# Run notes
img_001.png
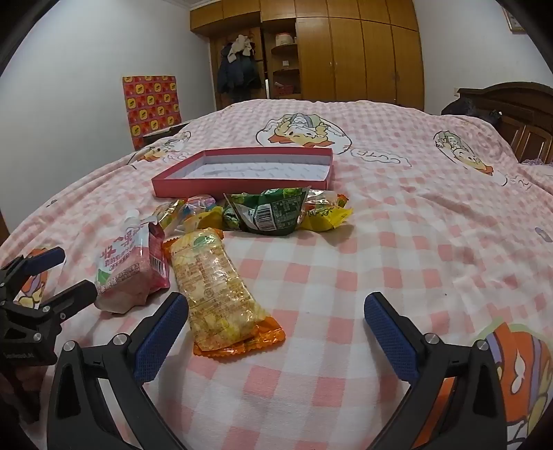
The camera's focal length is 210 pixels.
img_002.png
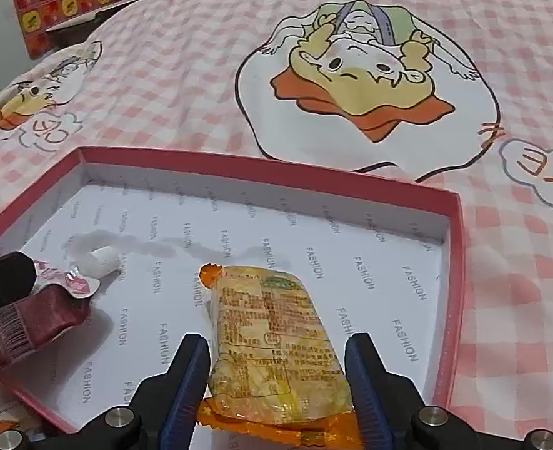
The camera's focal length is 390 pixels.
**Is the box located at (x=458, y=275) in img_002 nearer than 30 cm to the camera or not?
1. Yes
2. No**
1

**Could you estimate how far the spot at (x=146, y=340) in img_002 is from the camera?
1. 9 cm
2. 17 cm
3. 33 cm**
2

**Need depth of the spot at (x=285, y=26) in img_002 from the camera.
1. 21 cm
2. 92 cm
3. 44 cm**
3

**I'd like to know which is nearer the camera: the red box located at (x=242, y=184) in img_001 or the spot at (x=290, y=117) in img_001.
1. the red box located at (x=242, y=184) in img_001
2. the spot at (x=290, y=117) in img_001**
1

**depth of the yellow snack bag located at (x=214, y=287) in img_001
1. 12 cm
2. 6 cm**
1

